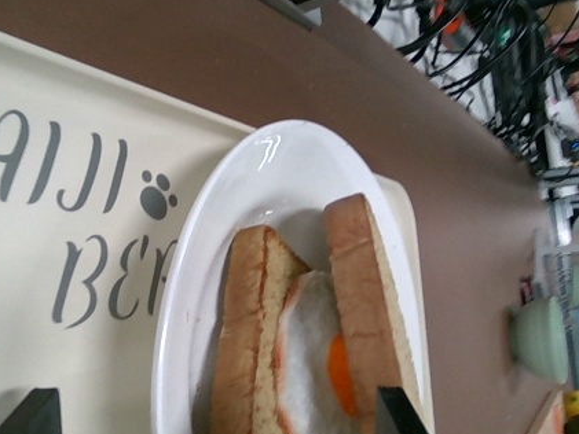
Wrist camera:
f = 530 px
In this photo, of the surface at (213, 151) and the surface at (114, 280), the one closer to the camera is the surface at (114, 280).
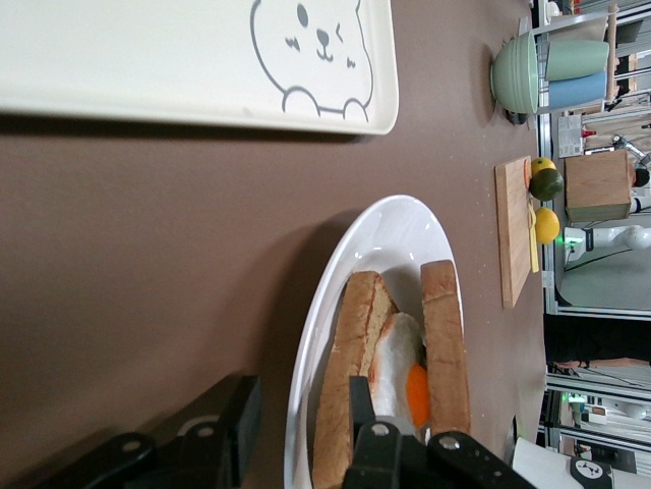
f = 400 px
In this photo, of the surface at (518, 189) and the surface at (197, 460), the one closer to the camera is the surface at (197, 460).
